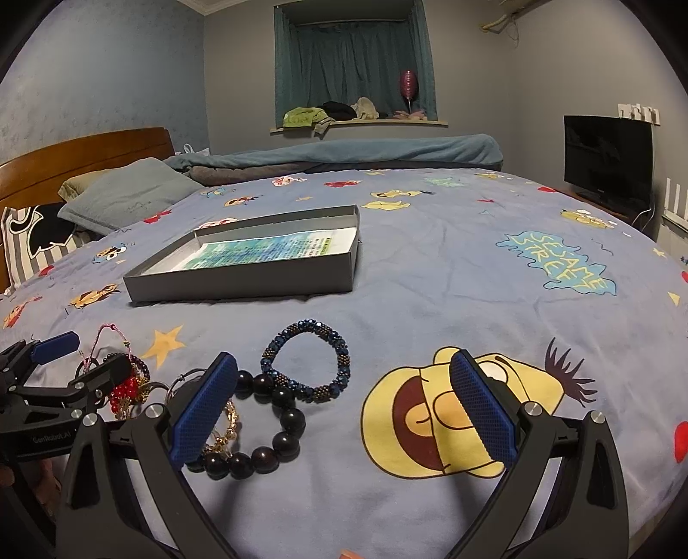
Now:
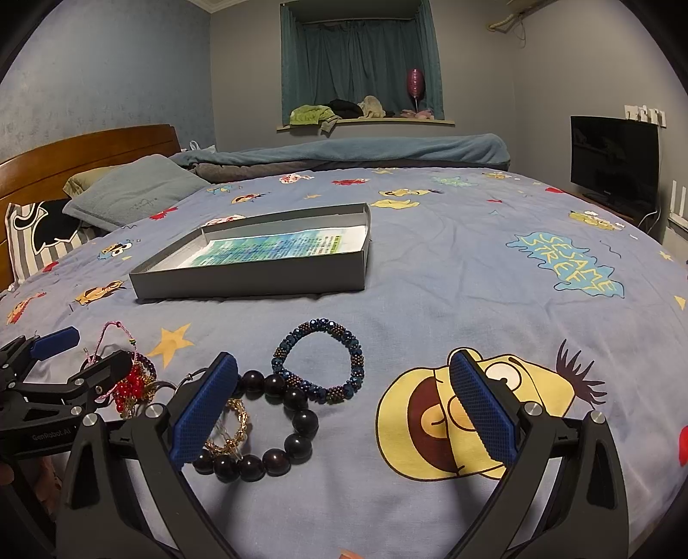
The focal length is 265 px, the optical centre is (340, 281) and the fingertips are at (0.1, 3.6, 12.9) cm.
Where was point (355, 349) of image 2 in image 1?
[341, 349]
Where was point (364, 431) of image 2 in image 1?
[349, 429]
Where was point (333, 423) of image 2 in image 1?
[319, 421]
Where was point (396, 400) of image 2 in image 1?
[381, 399]
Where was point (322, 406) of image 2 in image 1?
[309, 404]
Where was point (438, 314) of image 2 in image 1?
[424, 313]
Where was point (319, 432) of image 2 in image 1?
[306, 430]
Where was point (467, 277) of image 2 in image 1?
[454, 276]
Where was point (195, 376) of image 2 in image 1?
[187, 376]
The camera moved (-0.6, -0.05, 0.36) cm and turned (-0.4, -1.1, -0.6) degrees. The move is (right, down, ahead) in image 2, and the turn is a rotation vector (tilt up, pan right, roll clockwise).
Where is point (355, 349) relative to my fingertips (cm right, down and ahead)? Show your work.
Same point in image 1: (341, 349)
Lens distortion: small
Corrected for the turn = (341, 349) rotated by (0.4, 1.1, 0.6) degrees = (345, 347)
Shift in x = 345 - 355 = -10 px
Pixels from centre = 345 - 340 = 5 px
Depth = (focal length × move right - pixels from centre × move ahead) / shift = (265 × (-0.6) - 5 × 0.36) / (-10) = (-159 - 1.8) / (-10) = -160.8 / (-10) = 16.1 cm
Right of the camera = (x - centre x) × depth / focal length = (355 - 340) × 16.1 / 265 = 0.9 cm
Down from the camera = (y - centre y) × depth / focal length = (349 - 281) × 16.1 / 265 = 4.1 cm
Offset = (right, down, depth) - fingertips = (0.9, 4.1, 16.1) - (0.1, 3.6, 12.9) = (0.8, 0.5, 3.2) cm
Between the fingers? no
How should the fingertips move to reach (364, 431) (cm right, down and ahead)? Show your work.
Same point in image 1: (349, 429)
Lens distortion: too large to triangulate
Depth by eye ≈ 12.1 cm
Right of the camera ≈ 1.3 cm
Down from the camera ≈ 7.7 cm
Offset = (right, down, depth) - fingertips = (1.3, 7.7, 12.1) - (0.1, 3.6, 12.9) = (1.2, 4.1, -0.8) cm
Between the fingers? no
